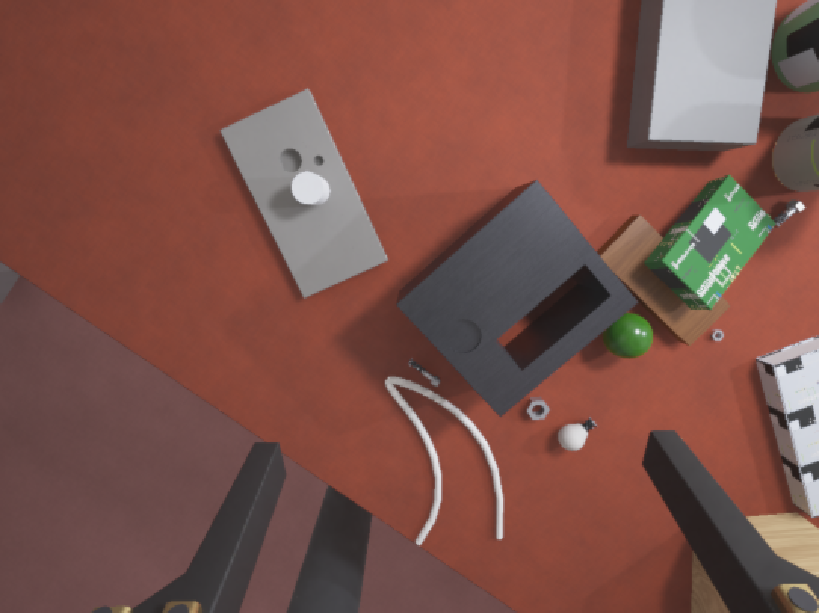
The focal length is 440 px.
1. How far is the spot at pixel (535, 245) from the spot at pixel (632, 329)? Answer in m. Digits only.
0.129
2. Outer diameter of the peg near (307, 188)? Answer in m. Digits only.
0.026
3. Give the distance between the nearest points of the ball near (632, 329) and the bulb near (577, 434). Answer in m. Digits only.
0.068
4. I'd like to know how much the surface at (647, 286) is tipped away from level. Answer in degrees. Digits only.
0
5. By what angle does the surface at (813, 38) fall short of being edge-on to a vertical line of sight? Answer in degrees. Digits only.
4
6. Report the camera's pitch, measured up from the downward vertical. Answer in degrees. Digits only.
11
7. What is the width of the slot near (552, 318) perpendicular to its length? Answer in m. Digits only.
0.034
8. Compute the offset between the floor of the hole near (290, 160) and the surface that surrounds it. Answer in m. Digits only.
0.009
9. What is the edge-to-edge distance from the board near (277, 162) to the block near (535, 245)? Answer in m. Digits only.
0.029
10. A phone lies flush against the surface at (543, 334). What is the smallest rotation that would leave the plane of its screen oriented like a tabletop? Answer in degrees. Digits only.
90
